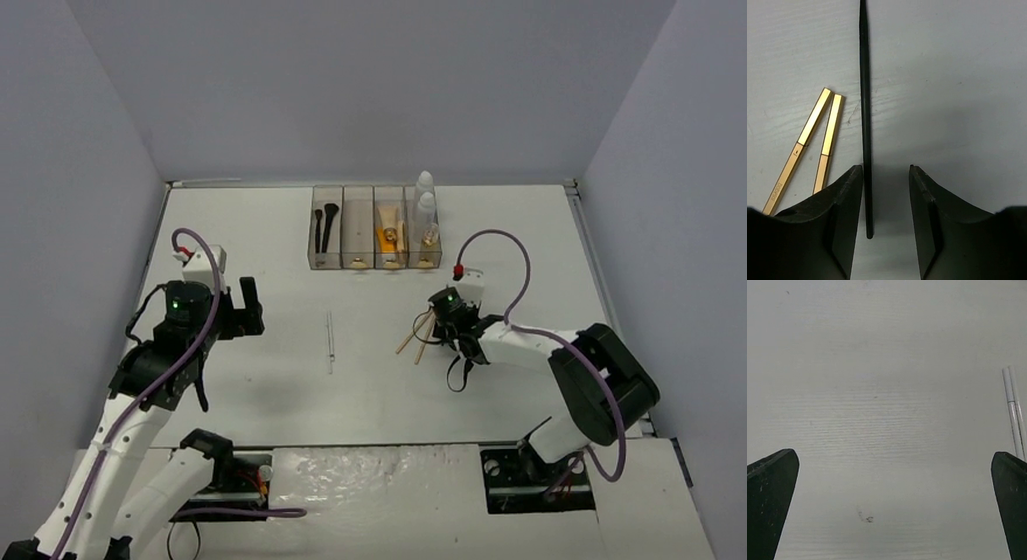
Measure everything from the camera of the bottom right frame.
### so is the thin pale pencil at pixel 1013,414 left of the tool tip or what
no

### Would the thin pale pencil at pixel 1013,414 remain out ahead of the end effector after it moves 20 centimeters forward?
no

